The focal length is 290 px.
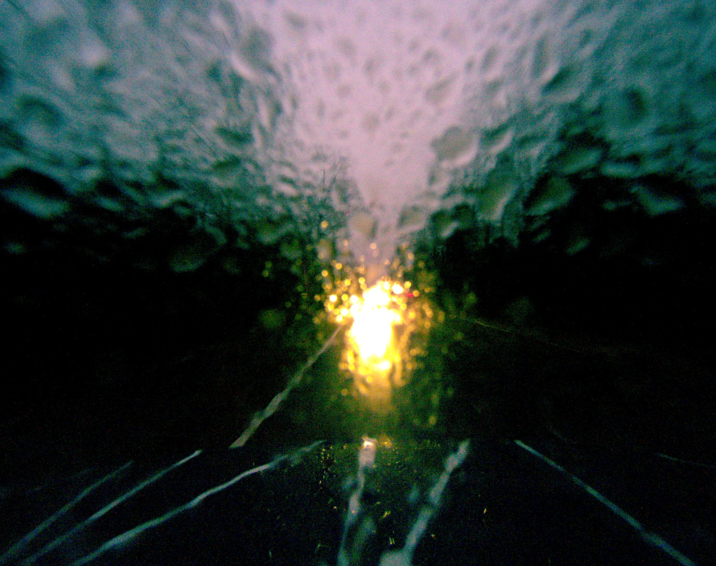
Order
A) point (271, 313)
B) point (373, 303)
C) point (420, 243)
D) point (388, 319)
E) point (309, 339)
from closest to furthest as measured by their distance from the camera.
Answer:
point (309, 339)
point (388, 319)
point (271, 313)
point (373, 303)
point (420, 243)

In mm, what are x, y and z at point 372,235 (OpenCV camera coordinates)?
(2030, -6841, 41789)

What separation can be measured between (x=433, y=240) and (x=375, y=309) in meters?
49.6

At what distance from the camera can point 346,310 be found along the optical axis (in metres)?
27.9

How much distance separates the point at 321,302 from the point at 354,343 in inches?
1663

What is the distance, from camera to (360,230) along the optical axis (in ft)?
141

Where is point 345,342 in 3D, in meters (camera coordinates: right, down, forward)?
(-0.41, 2.03, 9.79)

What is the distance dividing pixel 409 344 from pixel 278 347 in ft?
14.3

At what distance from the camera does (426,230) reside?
5943cm

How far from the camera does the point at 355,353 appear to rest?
7.74 m

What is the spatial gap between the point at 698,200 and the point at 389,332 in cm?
1337

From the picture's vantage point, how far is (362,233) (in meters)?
44.6

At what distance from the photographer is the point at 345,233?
6909 centimetres

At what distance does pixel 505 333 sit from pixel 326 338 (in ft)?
23.1

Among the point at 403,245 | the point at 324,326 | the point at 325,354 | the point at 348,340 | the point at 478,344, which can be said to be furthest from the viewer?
the point at 403,245

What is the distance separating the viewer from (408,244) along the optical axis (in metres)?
57.8

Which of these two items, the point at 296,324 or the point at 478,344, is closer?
the point at 478,344

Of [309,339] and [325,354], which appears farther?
[309,339]

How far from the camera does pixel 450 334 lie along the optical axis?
35.6 feet

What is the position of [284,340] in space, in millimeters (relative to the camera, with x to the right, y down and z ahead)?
(-2811, 2199, 11054)

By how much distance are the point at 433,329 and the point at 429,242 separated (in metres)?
56.9

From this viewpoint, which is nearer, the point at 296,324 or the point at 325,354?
the point at 325,354

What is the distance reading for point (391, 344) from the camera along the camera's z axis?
359 inches
